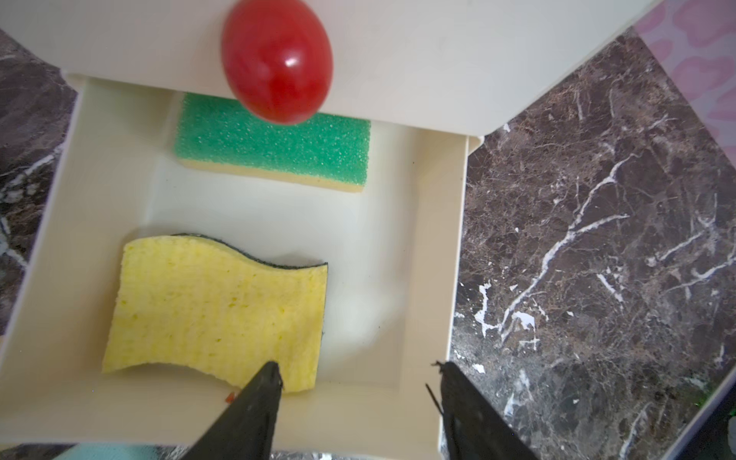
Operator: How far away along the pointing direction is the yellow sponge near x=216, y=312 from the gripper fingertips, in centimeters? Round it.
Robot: 5 centimeters
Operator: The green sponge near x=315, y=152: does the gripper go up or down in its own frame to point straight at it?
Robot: up
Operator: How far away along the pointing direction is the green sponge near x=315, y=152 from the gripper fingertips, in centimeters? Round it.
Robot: 10 centimeters
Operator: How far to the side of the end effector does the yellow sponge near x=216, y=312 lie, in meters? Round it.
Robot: left: 0.08 meters
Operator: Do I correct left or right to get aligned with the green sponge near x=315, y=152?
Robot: left
